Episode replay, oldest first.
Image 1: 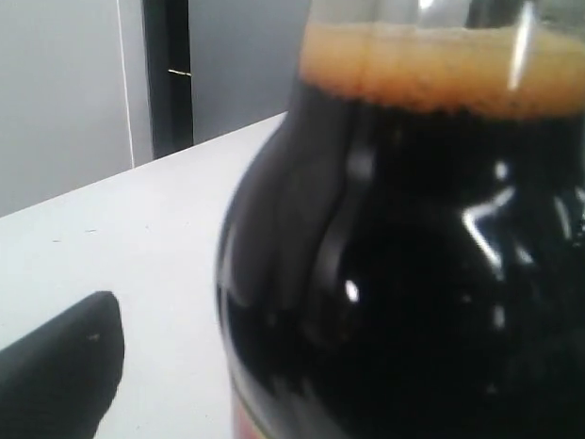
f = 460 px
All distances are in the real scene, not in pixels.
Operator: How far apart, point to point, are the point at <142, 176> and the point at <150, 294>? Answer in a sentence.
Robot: In the real scene, the point at <142, 176> and the point at <150, 294> are separated by 7.4 in, point to point.
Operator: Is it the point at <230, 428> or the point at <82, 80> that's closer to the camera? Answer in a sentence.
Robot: Comparing how far the point at <230, 428> and the point at <82, 80> are from the camera, the nearer is the point at <230, 428>.
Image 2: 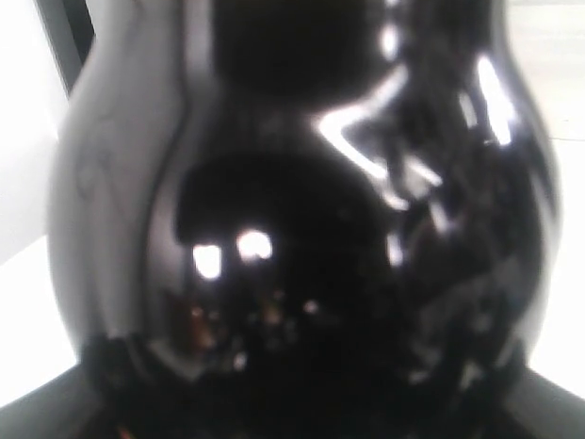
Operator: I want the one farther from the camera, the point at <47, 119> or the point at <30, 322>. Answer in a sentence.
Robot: Seen from the camera, of the point at <47, 119> and the point at <30, 322> the further one is the point at <47, 119>.
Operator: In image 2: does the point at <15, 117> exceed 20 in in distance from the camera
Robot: Yep.
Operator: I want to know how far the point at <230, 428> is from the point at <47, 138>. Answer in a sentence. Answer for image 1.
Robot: As the crow flies, the point at <230, 428> to the point at <47, 138> is 29.1 in.
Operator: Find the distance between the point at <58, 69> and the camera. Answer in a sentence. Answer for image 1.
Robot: Measured from the camera, the point at <58, 69> is 31.0 in away.
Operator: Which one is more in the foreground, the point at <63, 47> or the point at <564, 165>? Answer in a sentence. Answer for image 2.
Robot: Between the point at <63, 47> and the point at <564, 165>, the one that comes first in depth is the point at <564, 165>.
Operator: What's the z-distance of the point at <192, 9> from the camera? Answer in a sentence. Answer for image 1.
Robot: The point at <192, 9> has a depth from the camera of 35.6 in.
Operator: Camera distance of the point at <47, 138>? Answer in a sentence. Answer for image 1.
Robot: The image puts the point at <47, 138> at a depth of 32.1 in.
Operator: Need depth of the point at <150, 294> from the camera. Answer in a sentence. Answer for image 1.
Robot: The estimated depth of the point at <150, 294> from the camera is 13.1 in.
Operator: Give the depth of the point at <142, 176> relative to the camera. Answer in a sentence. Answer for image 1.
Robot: From where the picture was taken, the point at <142, 176> is about 19.0 in away.
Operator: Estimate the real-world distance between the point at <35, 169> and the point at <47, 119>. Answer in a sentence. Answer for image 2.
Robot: The point at <35, 169> and the point at <47, 119> are 4.0 in apart.
